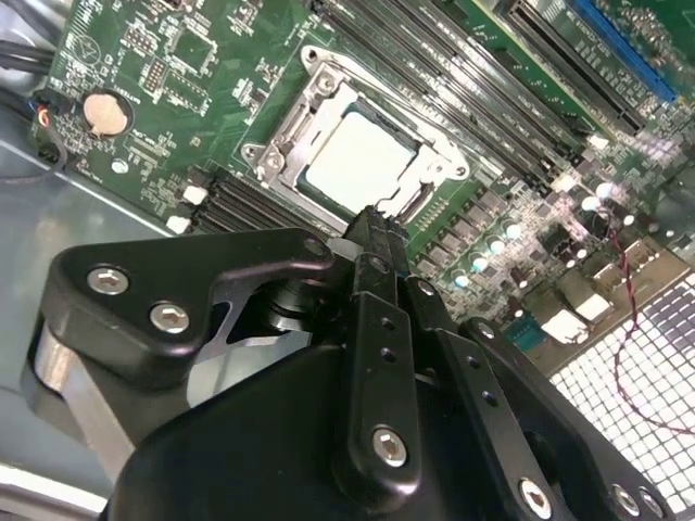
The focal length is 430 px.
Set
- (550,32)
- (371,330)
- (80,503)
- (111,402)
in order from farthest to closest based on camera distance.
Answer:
(550,32) → (80,503) → (371,330) → (111,402)

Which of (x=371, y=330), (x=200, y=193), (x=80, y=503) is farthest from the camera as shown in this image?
(x=200, y=193)

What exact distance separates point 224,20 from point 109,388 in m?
0.177

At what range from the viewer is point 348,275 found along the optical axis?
0.118 m

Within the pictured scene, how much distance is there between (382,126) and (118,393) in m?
0.176

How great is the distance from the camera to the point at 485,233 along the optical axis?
24.5 centimetres

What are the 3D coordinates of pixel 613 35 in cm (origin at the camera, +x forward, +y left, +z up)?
(18.5, -11.6, 9.7)

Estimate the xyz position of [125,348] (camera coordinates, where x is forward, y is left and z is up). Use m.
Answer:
(0.064, 0.033, -0.014)

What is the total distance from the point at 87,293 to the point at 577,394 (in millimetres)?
246

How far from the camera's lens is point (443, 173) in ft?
0.724

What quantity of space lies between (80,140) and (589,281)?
0.928ft

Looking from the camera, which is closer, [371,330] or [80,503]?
[371,330]

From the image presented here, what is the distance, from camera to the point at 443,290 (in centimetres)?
26.5

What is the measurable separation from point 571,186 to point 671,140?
0.060 m

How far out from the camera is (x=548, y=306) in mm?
247

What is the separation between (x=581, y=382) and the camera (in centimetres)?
23.5

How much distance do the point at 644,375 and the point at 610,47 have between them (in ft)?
0.512

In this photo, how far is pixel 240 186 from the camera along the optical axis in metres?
0.225

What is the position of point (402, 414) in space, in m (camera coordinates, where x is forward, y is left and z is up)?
(0.069, -0.009, -0.025)

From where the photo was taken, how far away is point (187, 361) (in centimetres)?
6.8

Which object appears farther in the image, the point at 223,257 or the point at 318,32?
the point at 318,32

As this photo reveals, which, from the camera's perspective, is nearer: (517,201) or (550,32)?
(550,32)

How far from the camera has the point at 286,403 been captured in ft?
0.229
